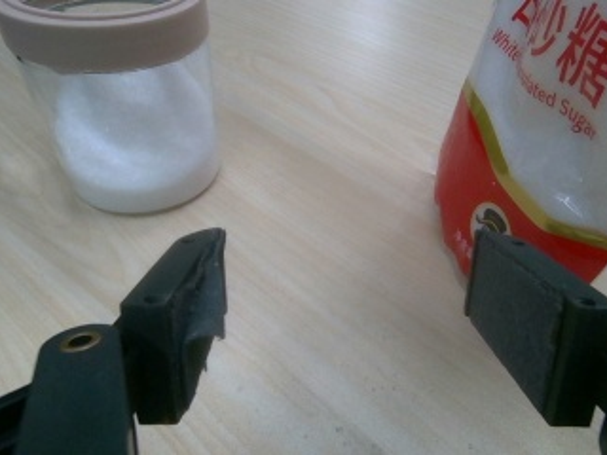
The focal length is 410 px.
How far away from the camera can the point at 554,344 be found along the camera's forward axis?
0.071 metres

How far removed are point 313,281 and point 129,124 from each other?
103mm

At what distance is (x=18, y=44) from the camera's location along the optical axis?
14.6 centimetres

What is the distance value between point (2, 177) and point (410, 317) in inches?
8.81

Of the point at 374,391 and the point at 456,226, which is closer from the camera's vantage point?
the point at 374,391

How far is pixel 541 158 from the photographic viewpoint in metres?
0.142

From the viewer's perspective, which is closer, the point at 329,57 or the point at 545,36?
the point at 545,36

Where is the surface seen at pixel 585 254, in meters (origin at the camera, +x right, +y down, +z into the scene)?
(0.094, 0.009, 0.135)

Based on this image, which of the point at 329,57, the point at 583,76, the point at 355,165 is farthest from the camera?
the point at 329,57

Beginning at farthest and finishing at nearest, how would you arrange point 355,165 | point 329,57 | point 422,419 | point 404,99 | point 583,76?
1. point 329,57
2. point 404,99
3. point 355,165
4. point 422,419
5. point 583,76

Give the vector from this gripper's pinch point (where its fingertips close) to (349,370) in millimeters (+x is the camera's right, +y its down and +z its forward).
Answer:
(8, 47, 48)

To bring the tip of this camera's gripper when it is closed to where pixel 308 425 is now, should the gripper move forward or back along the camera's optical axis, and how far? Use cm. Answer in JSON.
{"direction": "forward", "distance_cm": 3.2}

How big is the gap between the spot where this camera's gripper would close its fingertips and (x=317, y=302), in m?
0.072

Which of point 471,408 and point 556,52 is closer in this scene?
point 556,52

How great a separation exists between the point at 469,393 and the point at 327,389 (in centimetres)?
5.5

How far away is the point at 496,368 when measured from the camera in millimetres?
163

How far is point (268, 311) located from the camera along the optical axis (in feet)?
0.574

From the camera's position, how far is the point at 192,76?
0.176 meters

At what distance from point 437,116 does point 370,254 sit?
0.451 ft

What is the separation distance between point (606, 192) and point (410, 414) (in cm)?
9.9

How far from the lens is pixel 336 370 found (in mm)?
160

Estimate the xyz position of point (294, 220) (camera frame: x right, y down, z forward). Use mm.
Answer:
(-4, -3, 212)

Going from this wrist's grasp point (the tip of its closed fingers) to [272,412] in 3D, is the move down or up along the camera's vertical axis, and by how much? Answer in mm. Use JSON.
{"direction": "down", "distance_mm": 57}

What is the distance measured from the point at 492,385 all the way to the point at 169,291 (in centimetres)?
14.0

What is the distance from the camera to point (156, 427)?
0.462 feet

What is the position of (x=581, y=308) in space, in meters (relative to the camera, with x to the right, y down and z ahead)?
(0.046, 0.013, 0.067)

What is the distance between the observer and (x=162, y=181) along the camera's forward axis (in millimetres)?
196
